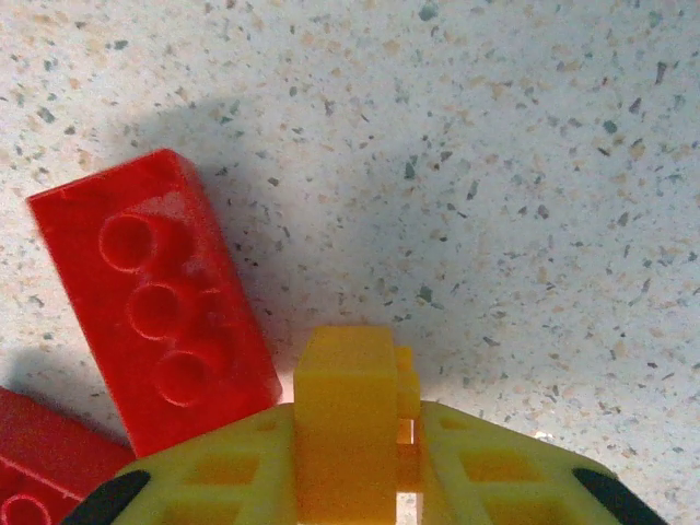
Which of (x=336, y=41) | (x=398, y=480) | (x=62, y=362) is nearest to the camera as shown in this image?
(x=398, y=480)

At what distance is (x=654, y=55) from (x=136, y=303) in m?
0.132

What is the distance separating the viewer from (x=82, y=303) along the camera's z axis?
0.098 metres

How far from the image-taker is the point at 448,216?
107 mm

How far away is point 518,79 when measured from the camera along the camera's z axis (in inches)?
3.98

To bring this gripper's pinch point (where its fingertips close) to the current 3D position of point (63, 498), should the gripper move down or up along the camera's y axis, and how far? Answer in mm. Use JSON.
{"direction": "down", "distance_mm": 24}

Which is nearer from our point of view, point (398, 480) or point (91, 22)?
point (398, 480)

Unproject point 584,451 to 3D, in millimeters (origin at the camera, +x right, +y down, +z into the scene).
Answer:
(62, 49, 113)

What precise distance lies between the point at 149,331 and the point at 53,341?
0.050 m

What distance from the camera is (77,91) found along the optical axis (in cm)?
11.2

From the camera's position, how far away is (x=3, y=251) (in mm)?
121

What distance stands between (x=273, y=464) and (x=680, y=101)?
0.116m

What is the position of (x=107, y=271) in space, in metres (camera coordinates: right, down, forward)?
(-0.056, 0.001, 0.097)

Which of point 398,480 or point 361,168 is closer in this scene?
point 398,480

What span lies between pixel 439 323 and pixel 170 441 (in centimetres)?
7.2

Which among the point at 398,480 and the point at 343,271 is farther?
the point at 343,271

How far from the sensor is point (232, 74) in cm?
10.8

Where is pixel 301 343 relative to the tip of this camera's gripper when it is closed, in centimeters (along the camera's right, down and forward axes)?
(-1.5, -1.4, 2.3)

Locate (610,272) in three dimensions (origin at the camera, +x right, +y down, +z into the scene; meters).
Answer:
(0.064, 0.001, 0.105)

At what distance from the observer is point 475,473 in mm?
71

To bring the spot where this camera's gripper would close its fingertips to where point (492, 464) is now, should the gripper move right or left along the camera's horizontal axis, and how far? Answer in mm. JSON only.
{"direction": "right", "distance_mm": 22}

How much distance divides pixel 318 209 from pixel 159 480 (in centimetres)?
7.0

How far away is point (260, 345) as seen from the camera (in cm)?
11.0

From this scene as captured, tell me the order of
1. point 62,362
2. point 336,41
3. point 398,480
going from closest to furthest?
point 398,480
point 336,41
point 62,362

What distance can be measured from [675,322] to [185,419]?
122 mm

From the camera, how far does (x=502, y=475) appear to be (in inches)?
2.82

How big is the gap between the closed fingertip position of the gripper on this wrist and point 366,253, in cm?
4.2
